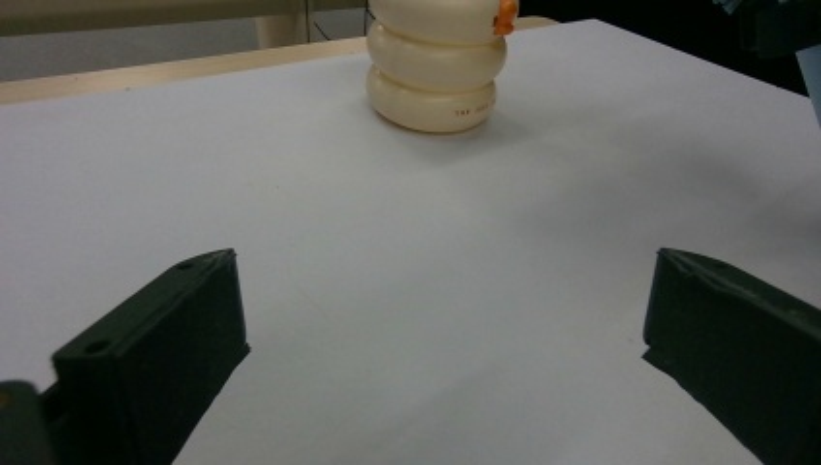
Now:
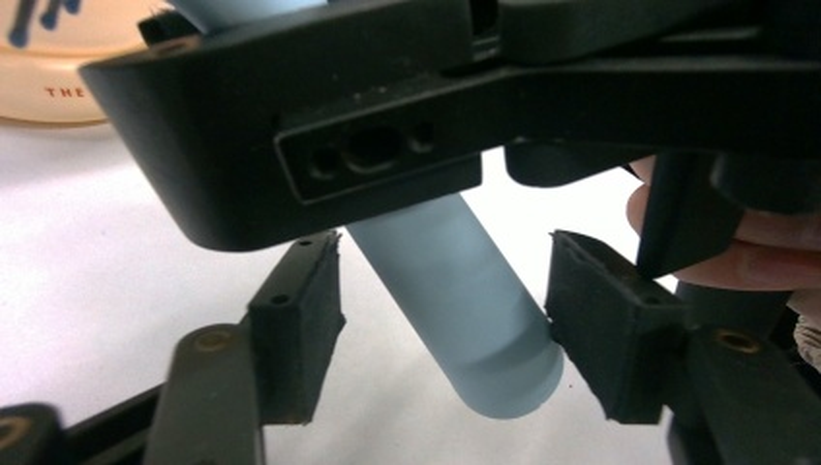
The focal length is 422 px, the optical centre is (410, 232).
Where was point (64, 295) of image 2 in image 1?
[491, 215]
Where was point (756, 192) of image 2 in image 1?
out of view
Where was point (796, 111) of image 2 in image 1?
out of view
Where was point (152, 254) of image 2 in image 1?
[522, 198]
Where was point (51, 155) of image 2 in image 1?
[454, 151]
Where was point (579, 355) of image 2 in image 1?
on the gripper
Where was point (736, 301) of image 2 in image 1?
out of view
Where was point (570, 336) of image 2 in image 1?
on the gripper
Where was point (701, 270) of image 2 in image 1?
out of view
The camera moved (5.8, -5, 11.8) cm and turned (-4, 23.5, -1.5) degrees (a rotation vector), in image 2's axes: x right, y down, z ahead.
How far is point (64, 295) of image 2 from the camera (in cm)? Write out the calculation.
Match in image 1: (491, 215)
Lens distortion: small
With the camera's turn undone = (491, 215) rotated by (4, -23.5, 1.5) degrees = (316, 185)
Shift in x = 316 - 64 = 252 px
Pixels from centre = 316 - 410 = -94 px
Depth = (focal length * move right - pixels from centre * move ahead) / shift = (422 * 5.8 - (-94) * 11.8) / 252 = (2447.6 - (-1109.2)) / 252 = 3556.8 / 252 = 14.1 cm
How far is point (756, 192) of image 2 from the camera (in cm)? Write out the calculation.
Match in image 1: out of view, so can't triangulate
Estimated depth: about 3.9 cm
